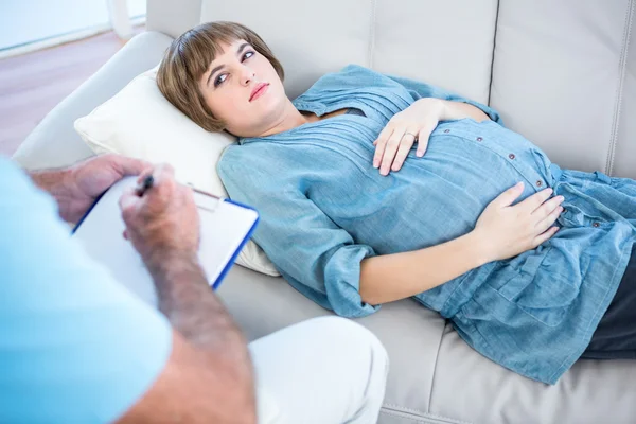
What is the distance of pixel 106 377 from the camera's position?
1.80 feet

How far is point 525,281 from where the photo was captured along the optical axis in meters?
1.09

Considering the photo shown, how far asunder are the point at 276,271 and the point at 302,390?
0.40 metres

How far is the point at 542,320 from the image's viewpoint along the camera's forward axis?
3.47 feet

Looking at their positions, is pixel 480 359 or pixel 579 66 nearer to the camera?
pixel 480 359

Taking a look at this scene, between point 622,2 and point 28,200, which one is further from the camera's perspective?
point 622,2

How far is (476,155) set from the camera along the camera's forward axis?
3.98 ft

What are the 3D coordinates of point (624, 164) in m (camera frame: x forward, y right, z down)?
(1.38, 0.70, -0.11)

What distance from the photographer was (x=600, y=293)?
1.04 m

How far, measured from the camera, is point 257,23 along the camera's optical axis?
5.13 ft

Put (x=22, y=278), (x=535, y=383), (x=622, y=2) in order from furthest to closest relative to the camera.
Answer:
(x=622, y=2)
(x=535, y=383)
(x=22, y=278)

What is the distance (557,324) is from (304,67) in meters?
0.90

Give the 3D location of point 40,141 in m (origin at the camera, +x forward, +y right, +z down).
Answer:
(1.29, -0.60, -0.15)

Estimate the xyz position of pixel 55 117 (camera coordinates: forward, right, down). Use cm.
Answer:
(136, -59, -21)

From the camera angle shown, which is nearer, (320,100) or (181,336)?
(181,336)

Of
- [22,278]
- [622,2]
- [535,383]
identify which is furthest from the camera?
[622,2]

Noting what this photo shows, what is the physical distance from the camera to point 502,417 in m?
1.02

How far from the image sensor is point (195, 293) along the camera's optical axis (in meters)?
0.70

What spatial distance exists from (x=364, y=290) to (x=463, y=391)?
0.82ft

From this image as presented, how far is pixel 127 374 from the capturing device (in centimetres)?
56

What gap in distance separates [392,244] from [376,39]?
2.01 feet

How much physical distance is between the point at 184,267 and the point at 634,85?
3.72 feet

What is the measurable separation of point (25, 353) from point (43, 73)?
2467 mm
